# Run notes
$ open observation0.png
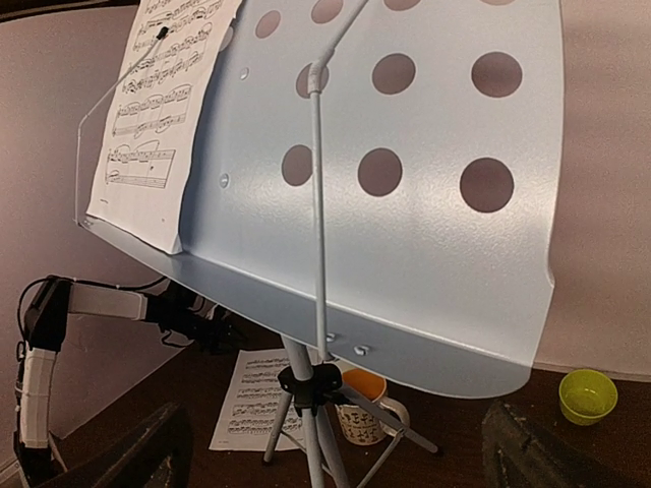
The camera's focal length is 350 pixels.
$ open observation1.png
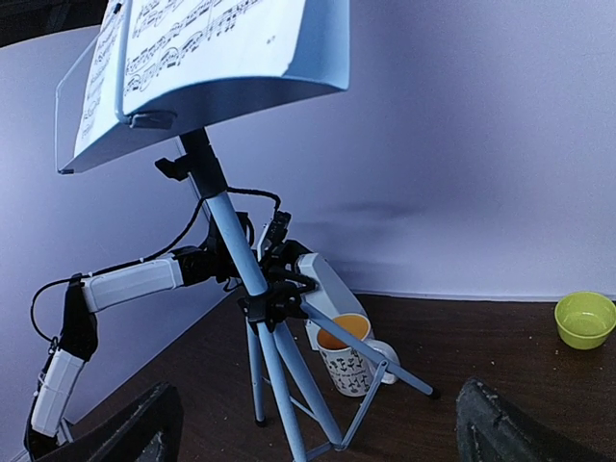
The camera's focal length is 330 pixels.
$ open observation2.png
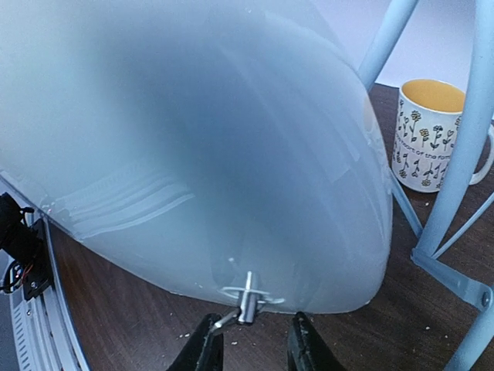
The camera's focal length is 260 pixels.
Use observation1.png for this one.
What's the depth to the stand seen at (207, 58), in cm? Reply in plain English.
The stand seen at (207, 58) has a depth from the camera of 11.1 cm.

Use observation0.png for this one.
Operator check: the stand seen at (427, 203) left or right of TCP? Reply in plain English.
The lateral correction needed for the stand seen at (427, 203) is to the right.

